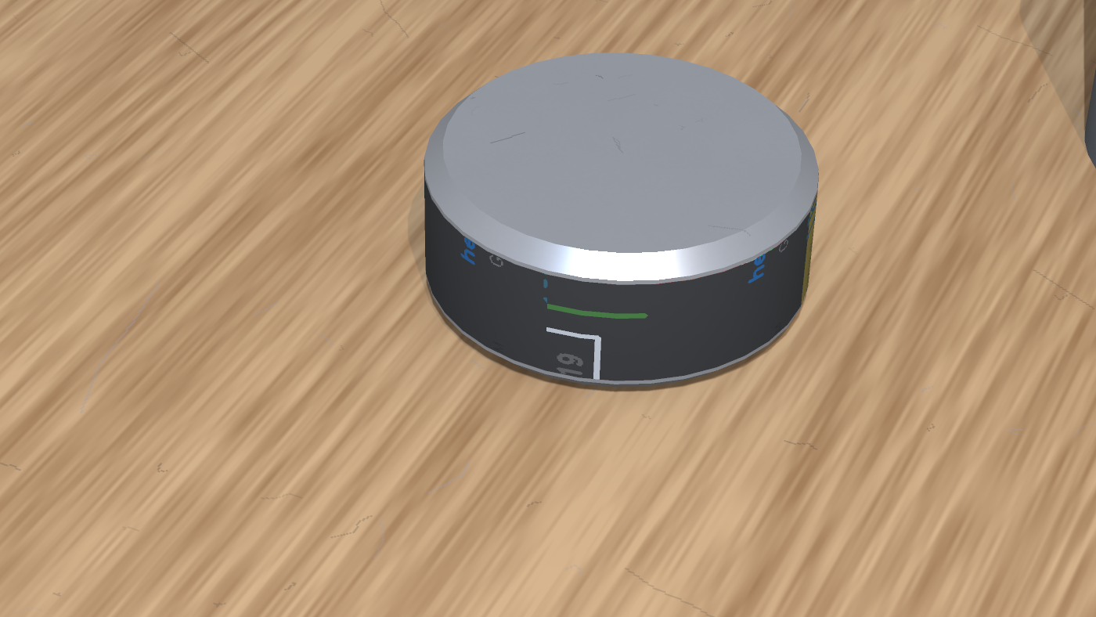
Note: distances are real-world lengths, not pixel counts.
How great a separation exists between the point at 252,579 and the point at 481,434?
62 millimetres

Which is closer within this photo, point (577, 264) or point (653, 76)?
point (577, 264)

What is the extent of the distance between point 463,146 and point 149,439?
0.09m

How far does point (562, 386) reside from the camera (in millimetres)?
540

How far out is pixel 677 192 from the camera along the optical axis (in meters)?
0.54

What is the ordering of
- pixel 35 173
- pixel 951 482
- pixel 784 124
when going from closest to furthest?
pixel 951 482
pixel 784 124
pixel 35 173

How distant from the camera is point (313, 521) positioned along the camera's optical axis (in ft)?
1.66

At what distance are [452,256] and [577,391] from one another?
0.04 metres

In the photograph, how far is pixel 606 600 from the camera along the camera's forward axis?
48.9cm

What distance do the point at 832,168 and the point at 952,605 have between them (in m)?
0.15

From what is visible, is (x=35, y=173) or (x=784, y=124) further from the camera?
(x=35, y=173)

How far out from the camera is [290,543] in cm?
50.0

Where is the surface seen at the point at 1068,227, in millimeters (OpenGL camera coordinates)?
(120, 19, -590)

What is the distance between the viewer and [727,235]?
1.721 feet

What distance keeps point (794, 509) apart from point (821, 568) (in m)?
0.02

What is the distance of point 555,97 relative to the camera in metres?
0.56

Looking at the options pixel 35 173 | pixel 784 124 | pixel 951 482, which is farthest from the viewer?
pixel 35 173

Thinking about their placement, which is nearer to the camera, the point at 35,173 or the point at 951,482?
the point at 951,482

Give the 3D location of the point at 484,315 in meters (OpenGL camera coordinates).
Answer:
(-0.013, -0.002, -0.538)

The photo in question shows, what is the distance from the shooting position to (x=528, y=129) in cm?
55.4

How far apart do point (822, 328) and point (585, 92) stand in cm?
7.4

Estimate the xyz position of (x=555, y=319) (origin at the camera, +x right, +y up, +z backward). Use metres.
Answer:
(0.002, -0.002, -0.527)

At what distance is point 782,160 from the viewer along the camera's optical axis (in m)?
0.55
